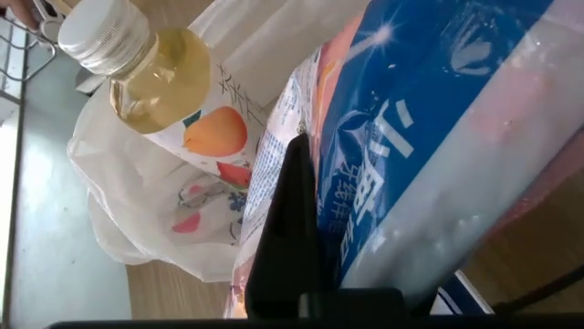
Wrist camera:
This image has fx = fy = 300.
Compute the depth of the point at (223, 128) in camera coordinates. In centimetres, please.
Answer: 18.9 cm
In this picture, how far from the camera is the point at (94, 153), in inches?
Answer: 8.6 in
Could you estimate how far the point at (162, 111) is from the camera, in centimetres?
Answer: 16.5 cm
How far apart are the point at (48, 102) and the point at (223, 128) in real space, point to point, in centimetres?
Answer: 264.3 cm
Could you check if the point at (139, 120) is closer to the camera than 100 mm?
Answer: No
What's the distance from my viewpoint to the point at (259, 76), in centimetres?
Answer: 29.6 cm
